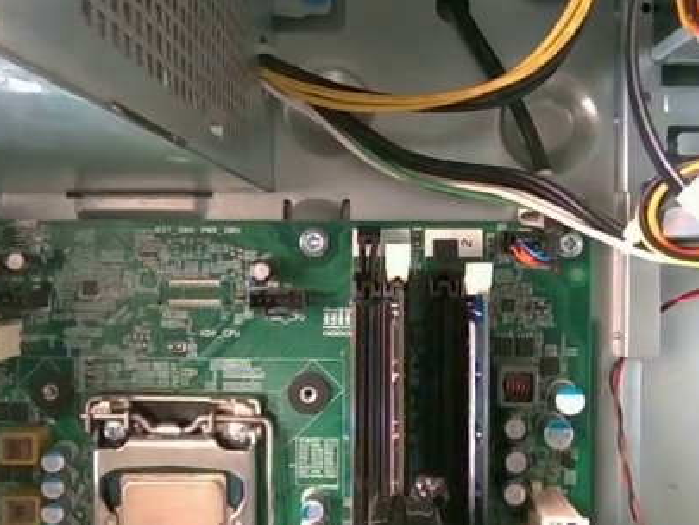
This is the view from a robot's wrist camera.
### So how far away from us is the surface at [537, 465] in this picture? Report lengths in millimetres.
~186 millimetres

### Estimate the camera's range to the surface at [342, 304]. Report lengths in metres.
~0.195 metres

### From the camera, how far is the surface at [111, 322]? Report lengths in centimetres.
~19.8 centimetres

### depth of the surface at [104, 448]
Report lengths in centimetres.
~19.4 centimetres

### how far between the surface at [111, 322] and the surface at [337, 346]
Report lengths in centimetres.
~6.6 centimetres

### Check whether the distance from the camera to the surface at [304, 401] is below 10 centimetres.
no

